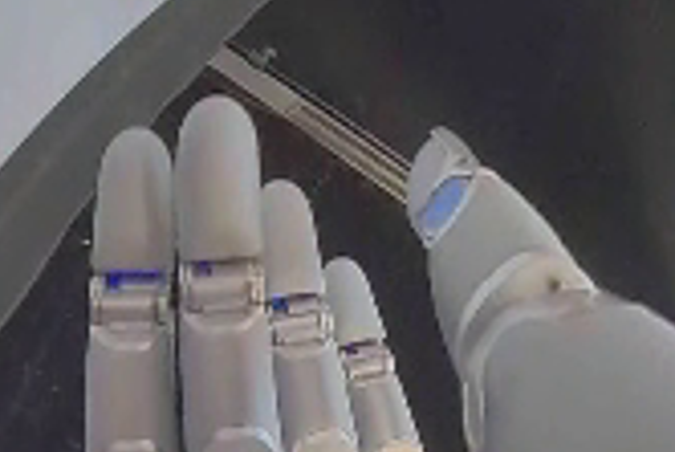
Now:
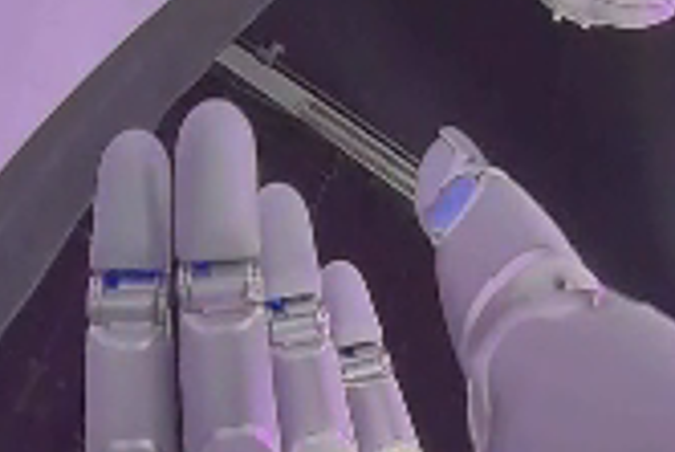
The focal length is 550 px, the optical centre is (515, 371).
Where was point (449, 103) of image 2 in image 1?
[440, 106]
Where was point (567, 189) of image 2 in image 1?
[558, 191]
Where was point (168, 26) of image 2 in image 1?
[159, 31]
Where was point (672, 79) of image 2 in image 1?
[663, 81]
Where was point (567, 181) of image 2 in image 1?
[558, 183]
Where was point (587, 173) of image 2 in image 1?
[578, 175]
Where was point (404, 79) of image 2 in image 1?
[396, 82]
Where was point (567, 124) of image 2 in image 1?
[558, 126]
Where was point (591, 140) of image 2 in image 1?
[582, 142]
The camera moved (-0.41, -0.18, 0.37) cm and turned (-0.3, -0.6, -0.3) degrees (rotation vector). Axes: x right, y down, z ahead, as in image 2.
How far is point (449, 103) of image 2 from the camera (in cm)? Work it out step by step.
In image 1: (440, 106)
Lens distortion: too large to triangulate
Depth ≈ 112.4 cm
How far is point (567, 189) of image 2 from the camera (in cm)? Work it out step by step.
In image 1: (558, 191)
Lens distortion: too large to triangulate
Depth ≈ 127.3 cm
